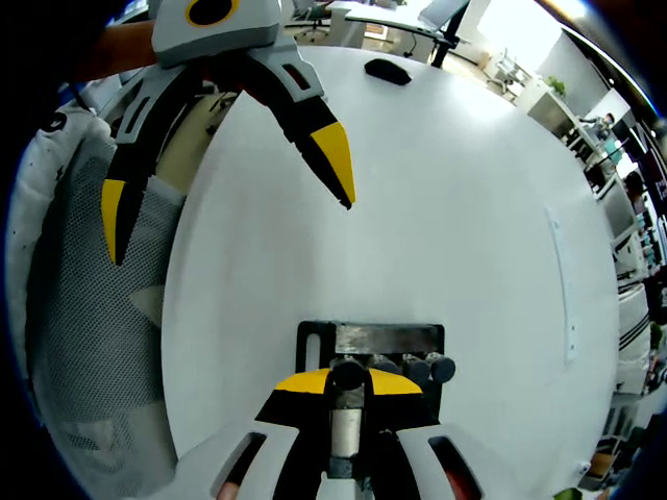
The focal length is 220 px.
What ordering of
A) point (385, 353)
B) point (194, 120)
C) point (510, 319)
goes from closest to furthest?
point (385, 353), point (510, 319), point (194, 120)

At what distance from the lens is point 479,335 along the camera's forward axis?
0.665 feet

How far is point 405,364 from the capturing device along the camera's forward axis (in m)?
0.14

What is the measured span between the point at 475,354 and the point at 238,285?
0.833 feet

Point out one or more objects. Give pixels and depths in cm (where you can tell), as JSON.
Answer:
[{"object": "dark stopper", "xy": [347, 374], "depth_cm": 11.3}, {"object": "glass vial", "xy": [347, 429]}]

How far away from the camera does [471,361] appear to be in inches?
7.64

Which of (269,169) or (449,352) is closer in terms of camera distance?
(449,352)

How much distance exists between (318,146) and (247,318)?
153 millimetres

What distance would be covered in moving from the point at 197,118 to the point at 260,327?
1804 mm

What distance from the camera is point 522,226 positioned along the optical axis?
0.26 meters

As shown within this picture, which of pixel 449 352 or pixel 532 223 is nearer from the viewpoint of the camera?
pixel 449 352

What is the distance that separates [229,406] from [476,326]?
0.870ft

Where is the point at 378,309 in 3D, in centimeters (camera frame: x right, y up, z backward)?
(3.2, -4.0, -19.8)

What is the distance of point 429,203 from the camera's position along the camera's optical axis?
0.775 ft

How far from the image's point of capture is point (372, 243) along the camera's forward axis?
214 millimetres

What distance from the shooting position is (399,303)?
0.20 m

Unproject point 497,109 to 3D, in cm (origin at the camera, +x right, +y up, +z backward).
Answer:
(40.3, 41.1, -36.2)

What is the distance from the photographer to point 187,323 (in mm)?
171
